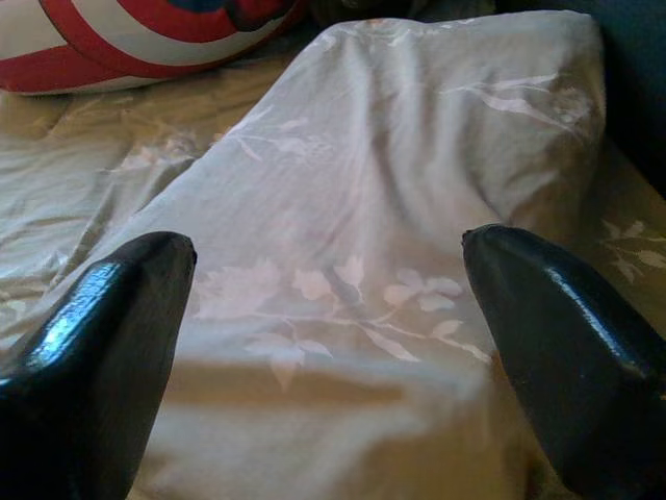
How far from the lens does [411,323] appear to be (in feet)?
0.773

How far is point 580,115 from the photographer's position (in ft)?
1.173

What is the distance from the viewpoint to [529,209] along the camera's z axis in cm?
29.2

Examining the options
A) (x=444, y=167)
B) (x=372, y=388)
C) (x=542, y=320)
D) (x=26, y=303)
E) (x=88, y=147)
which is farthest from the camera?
(x=88, y=147)

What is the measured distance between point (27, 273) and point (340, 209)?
1.319 ft

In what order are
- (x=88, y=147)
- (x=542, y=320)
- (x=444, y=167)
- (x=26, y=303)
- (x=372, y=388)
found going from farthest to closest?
(x=88, y=147)
(x=26, y=303)
(x=444, y=167)
(x=372, y=388)
(x=542, y=320)

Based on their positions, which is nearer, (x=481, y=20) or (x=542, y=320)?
(x=542, y=320)

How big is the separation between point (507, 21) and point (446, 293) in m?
0.375

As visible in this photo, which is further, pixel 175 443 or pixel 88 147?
pixel 88 147

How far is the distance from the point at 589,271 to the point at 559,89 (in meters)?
0.367

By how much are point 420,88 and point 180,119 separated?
0.413 meters

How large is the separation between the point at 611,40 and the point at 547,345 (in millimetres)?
521

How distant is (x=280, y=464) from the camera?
208 mm

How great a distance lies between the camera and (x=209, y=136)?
0.625 meters

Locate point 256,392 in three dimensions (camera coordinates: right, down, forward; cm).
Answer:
(-4.0, 8.2, 23.1)

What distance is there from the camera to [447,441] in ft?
0.619

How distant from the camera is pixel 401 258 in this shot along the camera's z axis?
27.1cm

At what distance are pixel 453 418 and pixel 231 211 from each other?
0.771 ft

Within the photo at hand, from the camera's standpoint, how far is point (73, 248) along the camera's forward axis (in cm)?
50.5

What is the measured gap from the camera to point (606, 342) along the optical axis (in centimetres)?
6.1

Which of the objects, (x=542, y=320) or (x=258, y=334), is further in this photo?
(x=258, y=334)

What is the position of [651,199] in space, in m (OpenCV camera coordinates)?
(0.330, -0.044, 0.422)

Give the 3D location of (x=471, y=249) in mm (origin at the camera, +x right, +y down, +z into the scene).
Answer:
(36, 2, 105)
